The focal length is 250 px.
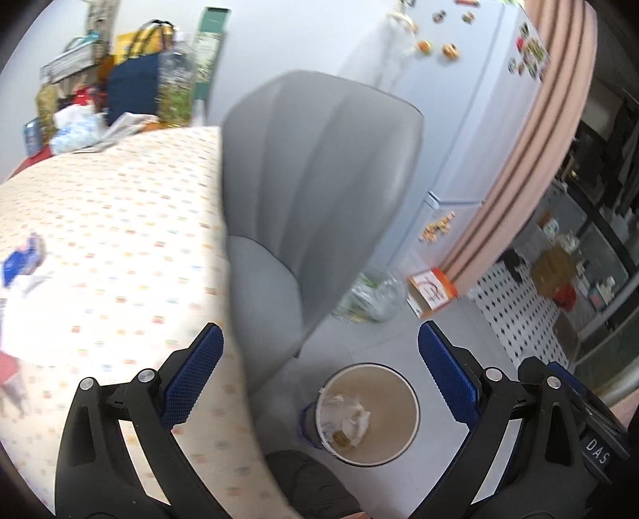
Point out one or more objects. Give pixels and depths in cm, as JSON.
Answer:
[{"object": "grey chair", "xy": [319, 180], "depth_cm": 49.3}, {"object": "round beige bin", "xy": [395, 395], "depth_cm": 52.0}, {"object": "dotted tablecloth", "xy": [120, 219], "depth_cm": 22.0}]

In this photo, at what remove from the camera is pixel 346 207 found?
43.2 centimetres

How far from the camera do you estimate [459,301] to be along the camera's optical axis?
4.305 feet

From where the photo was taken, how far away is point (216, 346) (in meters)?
0.099

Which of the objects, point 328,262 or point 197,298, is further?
point 328,262

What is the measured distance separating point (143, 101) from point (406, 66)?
90.5 centimetres

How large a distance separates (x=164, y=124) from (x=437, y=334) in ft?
2.031

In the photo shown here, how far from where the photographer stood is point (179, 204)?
0.862 ft

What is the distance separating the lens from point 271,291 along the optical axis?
56.6 cm

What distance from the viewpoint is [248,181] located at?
575 mm

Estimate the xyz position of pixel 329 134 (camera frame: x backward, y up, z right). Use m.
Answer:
(-0.470, 0.254, 0.022)

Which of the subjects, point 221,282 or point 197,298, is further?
point 221,282

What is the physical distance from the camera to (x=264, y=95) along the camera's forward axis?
0.488 m

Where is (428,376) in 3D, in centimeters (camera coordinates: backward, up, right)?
(-94.2, -55.0, 49.8)

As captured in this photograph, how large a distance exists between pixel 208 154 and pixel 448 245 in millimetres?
1189

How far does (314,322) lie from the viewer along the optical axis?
509mm

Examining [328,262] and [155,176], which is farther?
[328,262]

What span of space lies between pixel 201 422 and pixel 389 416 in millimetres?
589
